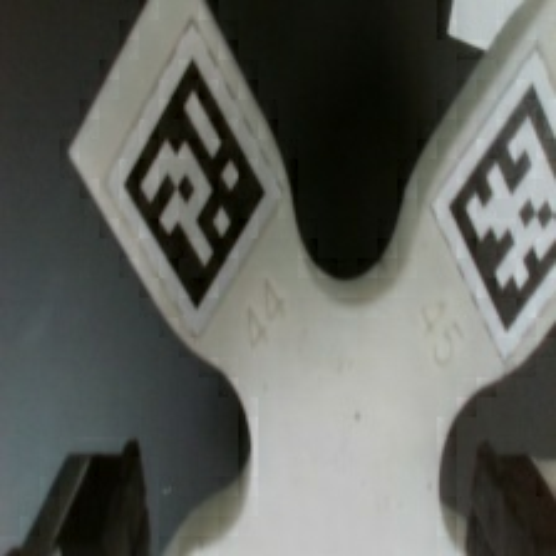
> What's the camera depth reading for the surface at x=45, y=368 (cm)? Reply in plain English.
The surface at x=45, y=368 is at a depth of 12.5 centimetres.
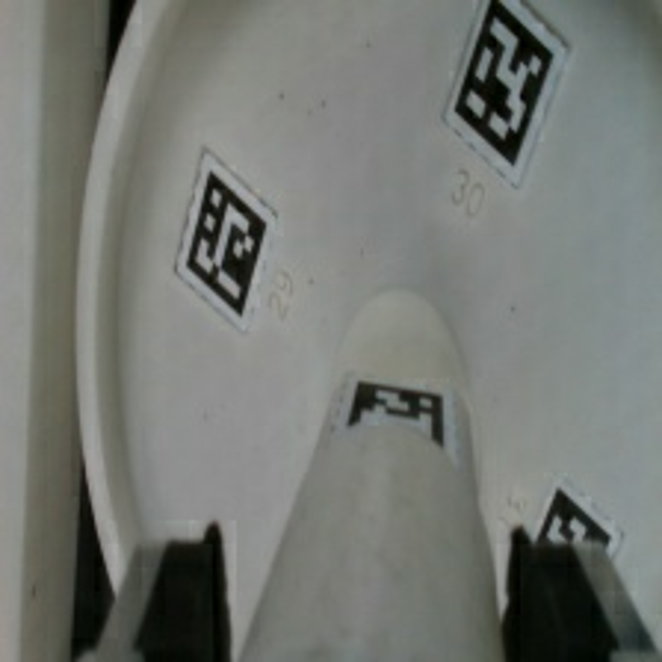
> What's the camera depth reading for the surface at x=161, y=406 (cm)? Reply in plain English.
The surface at x=161, y=406 is at a depth of 16.0 centimetres.
